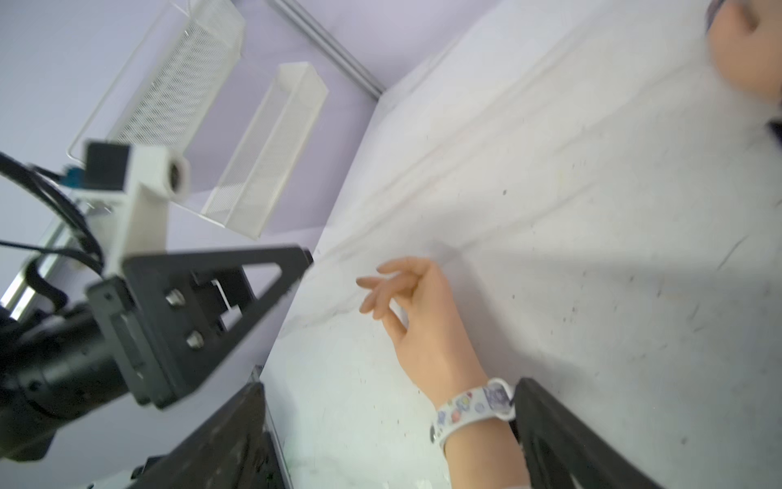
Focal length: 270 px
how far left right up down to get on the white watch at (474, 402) 0.052 metres right; 0.068 metres down
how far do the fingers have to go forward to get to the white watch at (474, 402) 0.045 metres
